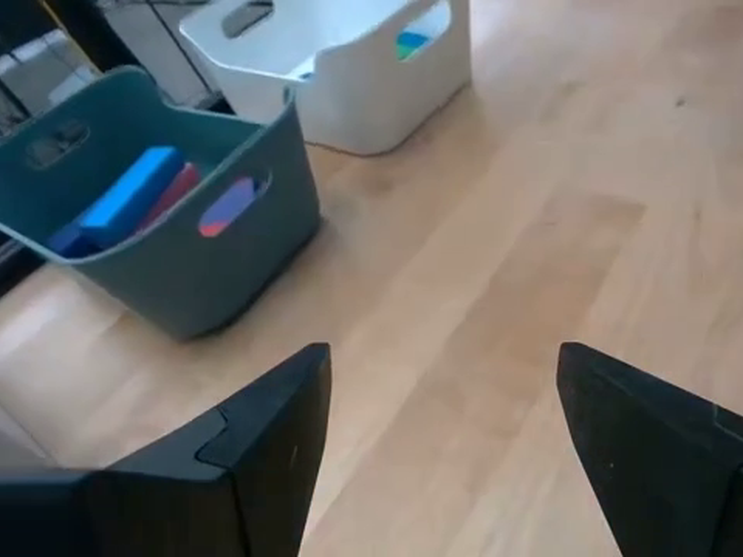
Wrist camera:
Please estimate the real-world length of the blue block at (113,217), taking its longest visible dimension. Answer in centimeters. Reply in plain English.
Around 7.9 cm long.
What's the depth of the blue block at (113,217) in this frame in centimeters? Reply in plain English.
That's 28.6 cm.
